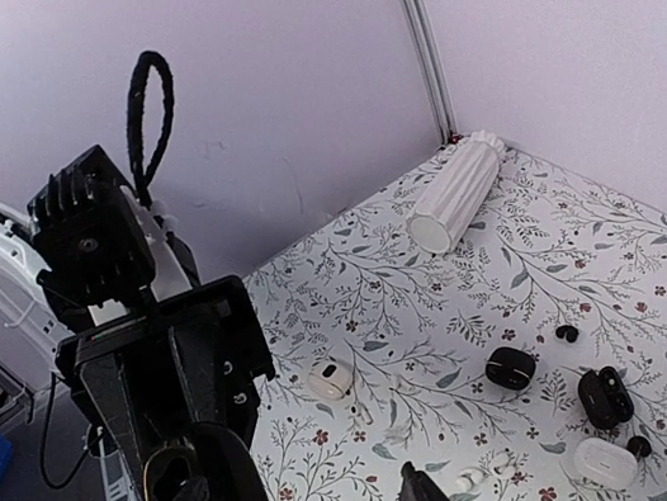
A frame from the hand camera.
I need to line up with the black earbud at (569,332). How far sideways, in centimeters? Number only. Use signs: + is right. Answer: 30.5
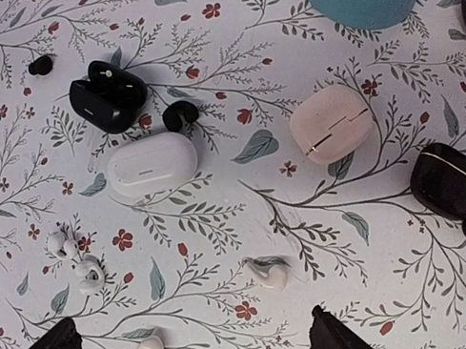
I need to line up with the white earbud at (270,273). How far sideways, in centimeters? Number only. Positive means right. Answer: 5.1
